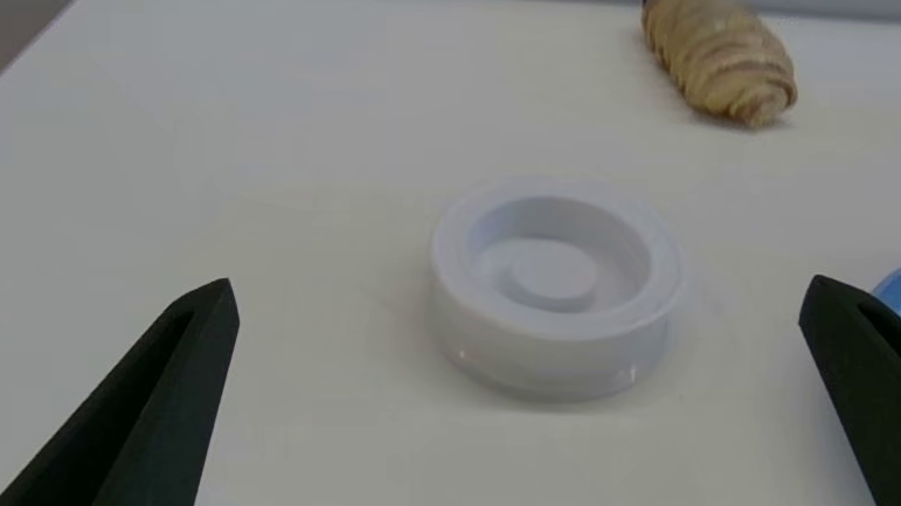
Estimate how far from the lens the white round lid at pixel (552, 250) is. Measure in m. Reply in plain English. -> The distance from the camera to the white round lid at pixel (552, 250) is 0.333 meters.
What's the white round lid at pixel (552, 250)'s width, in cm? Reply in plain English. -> The physical width of the white round lid at pixel (552, 250) comes out to 9.5 centimeters.
